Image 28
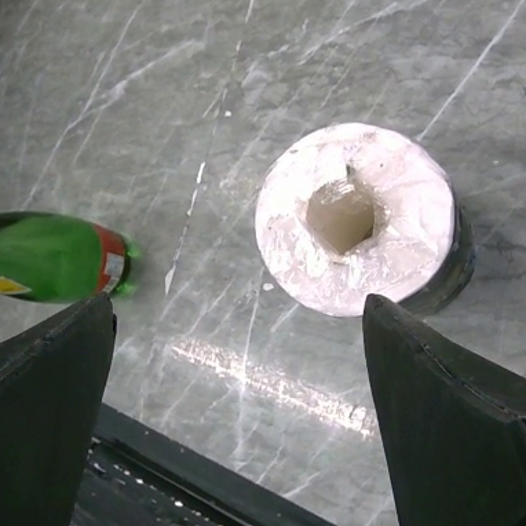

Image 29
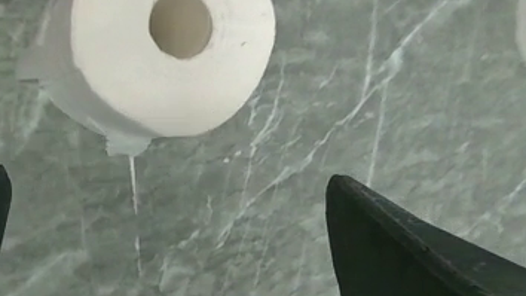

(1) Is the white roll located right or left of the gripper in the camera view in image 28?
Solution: right
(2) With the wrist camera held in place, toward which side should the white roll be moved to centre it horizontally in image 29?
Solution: right
